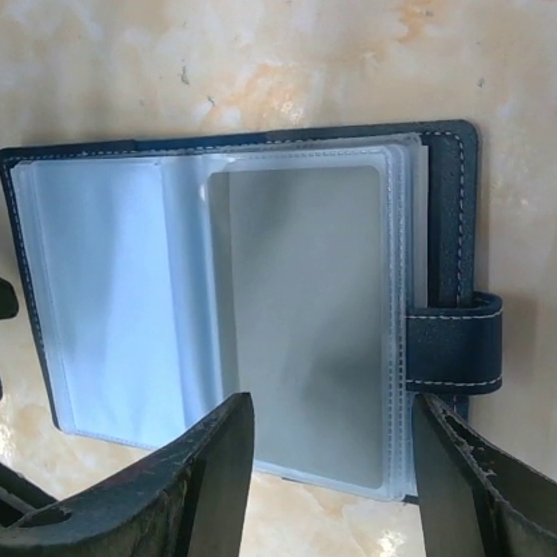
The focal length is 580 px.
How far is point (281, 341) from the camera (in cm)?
16.7
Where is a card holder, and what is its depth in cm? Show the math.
Location: (246, 261)
Endpoints: (242, 134), (264, 469)
Span in the image = sqrt((264 - 242)^2 + (469 - 134)^2) = 336 px
Actual span: about 10.2 cm
Distance from the camera = focal length * actual span / span in the image = 580 * 10.2 / 336 = 17.6 cm
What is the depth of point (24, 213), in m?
0.197
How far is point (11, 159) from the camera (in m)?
0.197
